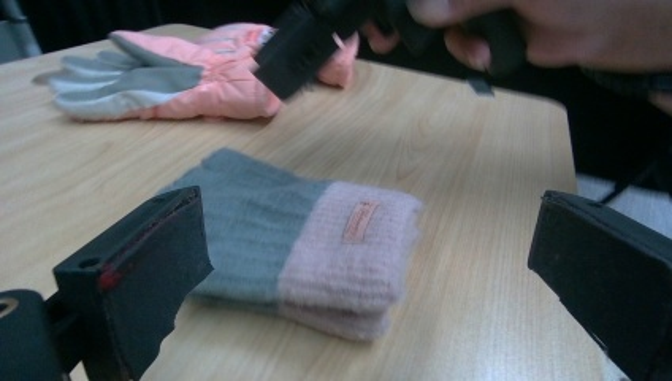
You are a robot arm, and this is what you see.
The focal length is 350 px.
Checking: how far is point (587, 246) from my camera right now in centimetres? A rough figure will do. 7 cm.
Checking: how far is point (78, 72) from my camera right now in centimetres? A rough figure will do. 33 cm.
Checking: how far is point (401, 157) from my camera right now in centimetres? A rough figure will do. 29 cm.
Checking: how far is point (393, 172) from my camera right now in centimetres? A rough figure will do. 27 cm.
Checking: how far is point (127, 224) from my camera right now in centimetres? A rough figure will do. 7 cm.
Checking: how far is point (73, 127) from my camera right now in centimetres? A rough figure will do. 29 cm.
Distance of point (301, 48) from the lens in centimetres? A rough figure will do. 16 cm.
